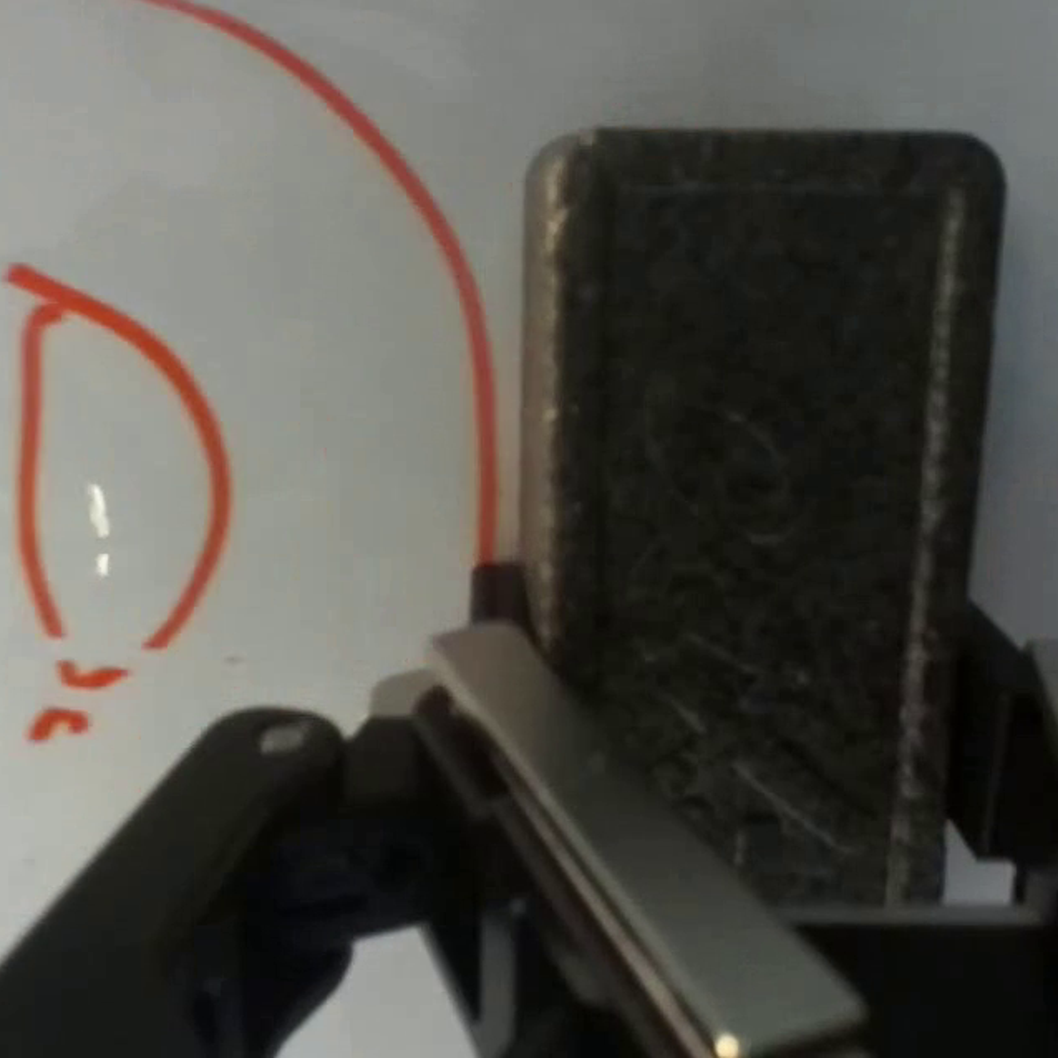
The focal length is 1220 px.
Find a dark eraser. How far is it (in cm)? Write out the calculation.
Position in the image: (761, 264)
Opposite edges: (522, 510), (973, 520)
Apparent size = √((973 − 522)² + (520 − 510)²) = 451 px
Physical size ≈ 5.0 cm
Distance = focal length × physical size ÷ apparent size = 1220 × 5.0 ÷ 451 = 13.5 cm
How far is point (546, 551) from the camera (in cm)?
13.4
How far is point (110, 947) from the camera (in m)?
0.085
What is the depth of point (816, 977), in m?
0.075
